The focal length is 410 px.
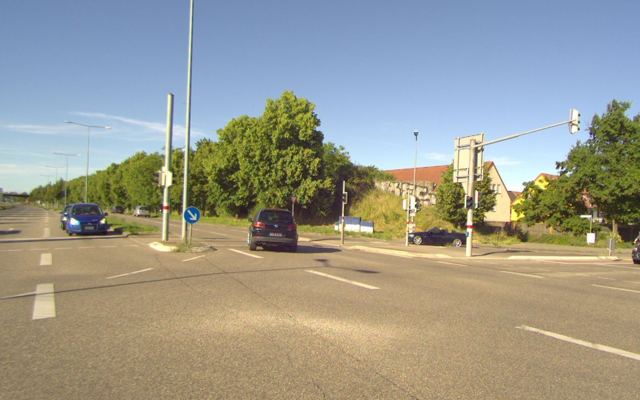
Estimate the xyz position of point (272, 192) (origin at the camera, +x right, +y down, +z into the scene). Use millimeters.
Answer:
(-4341, -675, 38097)

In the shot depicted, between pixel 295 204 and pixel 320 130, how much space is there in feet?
26.5

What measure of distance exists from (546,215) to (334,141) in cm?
2570

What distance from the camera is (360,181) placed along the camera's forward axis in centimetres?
4386

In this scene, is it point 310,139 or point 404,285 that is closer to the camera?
point 404,285

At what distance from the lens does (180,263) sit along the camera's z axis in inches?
439

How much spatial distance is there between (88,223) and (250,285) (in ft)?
52.2

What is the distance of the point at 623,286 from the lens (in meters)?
10.8

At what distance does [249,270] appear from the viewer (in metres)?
10.3

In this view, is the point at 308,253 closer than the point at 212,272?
No

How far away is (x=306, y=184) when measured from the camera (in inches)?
1463

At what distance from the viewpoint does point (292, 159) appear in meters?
37.8

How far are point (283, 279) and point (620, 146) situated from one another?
135 ft

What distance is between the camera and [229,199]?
159 feet

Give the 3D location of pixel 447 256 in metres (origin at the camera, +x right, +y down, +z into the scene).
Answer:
(5.63, 2.40, 17.86)

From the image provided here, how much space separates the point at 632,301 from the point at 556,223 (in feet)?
119

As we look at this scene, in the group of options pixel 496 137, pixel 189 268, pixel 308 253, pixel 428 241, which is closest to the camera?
pixel 189 268

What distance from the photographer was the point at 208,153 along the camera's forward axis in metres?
50.2

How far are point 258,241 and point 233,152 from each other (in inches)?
1299

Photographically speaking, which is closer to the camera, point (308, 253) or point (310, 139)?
point (308, 253)

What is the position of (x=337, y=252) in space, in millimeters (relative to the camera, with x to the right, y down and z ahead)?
(731, 2087, 17008)

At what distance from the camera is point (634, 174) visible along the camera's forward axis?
35866 mm

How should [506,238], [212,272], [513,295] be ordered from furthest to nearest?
[506,238] → [212,272] → [513,295]
